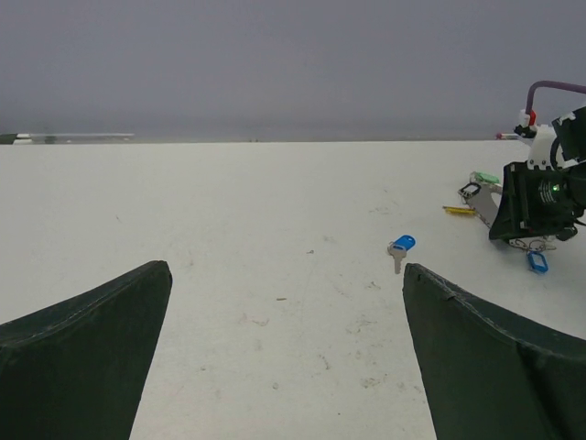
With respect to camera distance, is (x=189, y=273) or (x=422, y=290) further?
(x=189, y=273)

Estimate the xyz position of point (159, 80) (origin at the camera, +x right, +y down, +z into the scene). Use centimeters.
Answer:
(-22.2, -23.3, 66.5)

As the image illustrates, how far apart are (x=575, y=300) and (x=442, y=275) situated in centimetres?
18.9

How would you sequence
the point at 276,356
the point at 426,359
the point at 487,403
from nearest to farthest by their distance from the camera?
the point at 487,403 → the point at 426,359 → the point at 276,356

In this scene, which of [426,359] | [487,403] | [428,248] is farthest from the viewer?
[428,248]

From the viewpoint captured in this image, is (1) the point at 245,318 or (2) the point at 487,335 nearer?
(2) the point at 487,335

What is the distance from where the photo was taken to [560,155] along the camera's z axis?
51.4 cm

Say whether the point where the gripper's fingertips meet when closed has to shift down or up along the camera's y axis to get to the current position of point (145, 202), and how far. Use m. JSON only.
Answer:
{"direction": "up", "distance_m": 0.045}

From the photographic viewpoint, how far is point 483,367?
8.3 centimetres

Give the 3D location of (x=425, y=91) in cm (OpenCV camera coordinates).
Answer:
(26.3, -25.6, 78.4)

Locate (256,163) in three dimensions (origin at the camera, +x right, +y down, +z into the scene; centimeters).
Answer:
(-6.2, -9.7, 68.9)

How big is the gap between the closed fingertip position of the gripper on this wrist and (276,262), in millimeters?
382

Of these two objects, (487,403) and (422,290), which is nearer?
(487,403)

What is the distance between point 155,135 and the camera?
0.733 m

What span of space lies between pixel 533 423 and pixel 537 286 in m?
0.578

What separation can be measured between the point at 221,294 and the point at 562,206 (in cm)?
43.7

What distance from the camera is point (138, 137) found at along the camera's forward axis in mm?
727

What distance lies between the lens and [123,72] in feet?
2.119

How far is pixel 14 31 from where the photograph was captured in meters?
0.576

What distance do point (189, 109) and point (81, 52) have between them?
0.183 metres

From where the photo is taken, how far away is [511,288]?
542 mm

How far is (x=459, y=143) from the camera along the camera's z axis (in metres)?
0.832

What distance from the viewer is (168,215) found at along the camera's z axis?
1.872 feet

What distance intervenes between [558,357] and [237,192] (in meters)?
0.583

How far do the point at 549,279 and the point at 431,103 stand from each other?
416 millimetres

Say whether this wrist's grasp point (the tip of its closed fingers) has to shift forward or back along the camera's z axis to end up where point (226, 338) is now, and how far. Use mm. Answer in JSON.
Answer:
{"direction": "forward", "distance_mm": 290}

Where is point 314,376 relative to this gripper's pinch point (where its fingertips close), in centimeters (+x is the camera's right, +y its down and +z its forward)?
(2.6, 14.7, 26.8)
